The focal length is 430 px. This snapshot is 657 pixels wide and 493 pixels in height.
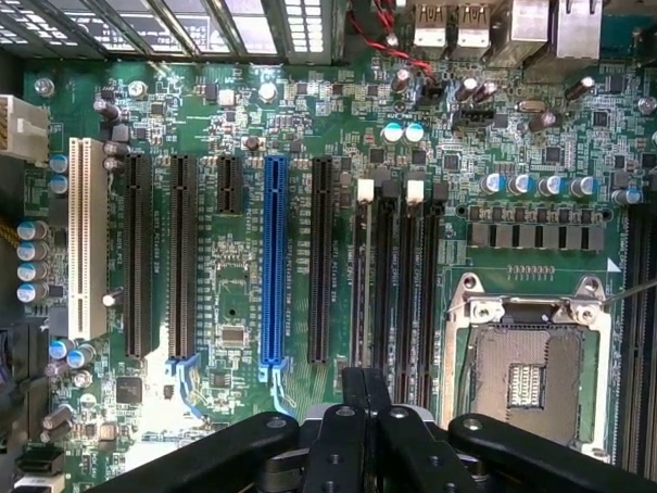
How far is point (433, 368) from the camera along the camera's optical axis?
0.193 metres

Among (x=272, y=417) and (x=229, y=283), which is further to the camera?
(x=229, y=283)

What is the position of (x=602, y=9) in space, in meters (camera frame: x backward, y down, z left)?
(-0.170, -0.095, -0.110)

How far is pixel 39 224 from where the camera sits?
0.189 meters

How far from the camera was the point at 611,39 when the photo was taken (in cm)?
18.2

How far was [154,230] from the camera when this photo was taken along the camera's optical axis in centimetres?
19.3

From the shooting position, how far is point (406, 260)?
0.624 ft

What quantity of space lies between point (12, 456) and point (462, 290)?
21.6 cm

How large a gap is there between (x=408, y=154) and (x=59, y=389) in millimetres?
193

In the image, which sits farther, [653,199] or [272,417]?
[653,199]

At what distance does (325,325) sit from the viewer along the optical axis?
19.0cm

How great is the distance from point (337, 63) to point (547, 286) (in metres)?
0.138

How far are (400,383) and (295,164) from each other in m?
0.109

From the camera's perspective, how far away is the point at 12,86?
0.616 feet

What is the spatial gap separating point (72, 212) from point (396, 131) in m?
0.141

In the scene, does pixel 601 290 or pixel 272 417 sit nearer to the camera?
pixel 272 417

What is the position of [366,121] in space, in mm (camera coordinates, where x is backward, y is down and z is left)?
(-191, -56, -17)

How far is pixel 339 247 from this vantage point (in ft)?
0.633

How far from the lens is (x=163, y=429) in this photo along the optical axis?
0.196 metres

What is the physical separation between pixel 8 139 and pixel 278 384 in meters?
0.148

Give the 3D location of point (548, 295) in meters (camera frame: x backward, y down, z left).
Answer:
(-0.192, 0.022, -0.100)
